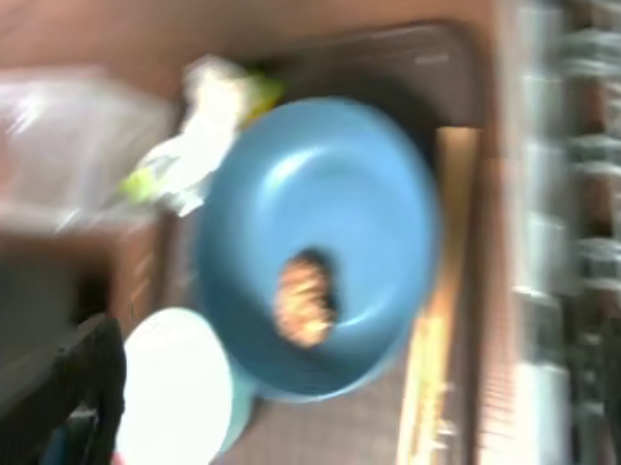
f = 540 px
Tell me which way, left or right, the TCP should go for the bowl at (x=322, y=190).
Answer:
Left!
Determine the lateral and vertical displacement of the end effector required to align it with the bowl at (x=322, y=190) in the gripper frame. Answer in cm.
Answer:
3.6 cm left, 12.2 cm down.
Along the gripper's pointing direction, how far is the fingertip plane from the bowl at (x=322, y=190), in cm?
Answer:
29.9 cm forward.
